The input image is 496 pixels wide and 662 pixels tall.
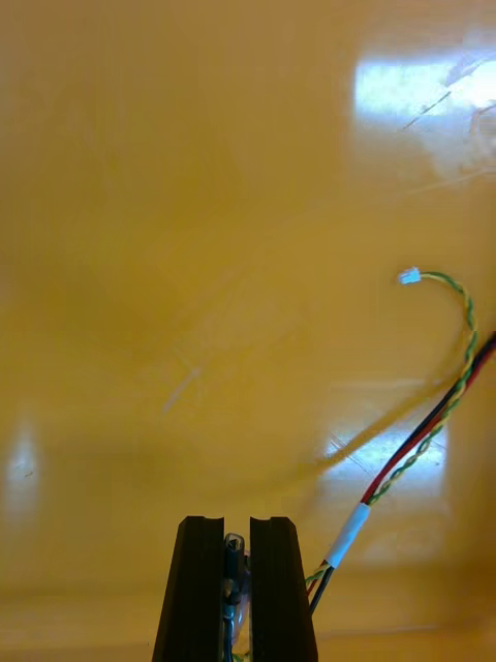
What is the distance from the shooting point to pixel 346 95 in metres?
0.11

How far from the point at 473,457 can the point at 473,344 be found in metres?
0.05

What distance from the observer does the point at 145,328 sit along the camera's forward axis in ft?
0.43

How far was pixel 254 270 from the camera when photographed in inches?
4.99

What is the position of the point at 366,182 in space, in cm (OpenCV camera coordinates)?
(3.7, -4.4, 12.0)

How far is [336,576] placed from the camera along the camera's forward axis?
0.18m

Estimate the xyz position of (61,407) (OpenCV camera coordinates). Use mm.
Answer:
(-61, 26, 139)

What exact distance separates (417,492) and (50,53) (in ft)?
0.64

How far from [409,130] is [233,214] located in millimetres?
56

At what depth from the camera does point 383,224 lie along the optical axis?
0.410ft

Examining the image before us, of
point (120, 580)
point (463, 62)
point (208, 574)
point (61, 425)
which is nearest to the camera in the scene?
point (208, 574)

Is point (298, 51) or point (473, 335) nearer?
point (298, 51)

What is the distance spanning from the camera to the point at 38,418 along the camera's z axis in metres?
0.14

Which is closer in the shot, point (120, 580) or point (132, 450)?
point (132, 450)

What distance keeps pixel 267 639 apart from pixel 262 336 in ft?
0.27

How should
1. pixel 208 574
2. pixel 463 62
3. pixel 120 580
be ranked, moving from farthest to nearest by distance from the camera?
pixel 120 580
pixel 463 62
pixel 208 574

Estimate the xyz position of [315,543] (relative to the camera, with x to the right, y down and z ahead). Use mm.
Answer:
(32, 90, 172)

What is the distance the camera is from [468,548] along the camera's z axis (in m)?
0.18

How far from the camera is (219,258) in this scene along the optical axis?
0.408 feet

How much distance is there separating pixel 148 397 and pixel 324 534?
9.7cm

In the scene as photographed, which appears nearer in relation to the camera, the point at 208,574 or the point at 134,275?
the point at 208,574

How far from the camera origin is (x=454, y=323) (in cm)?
13.9
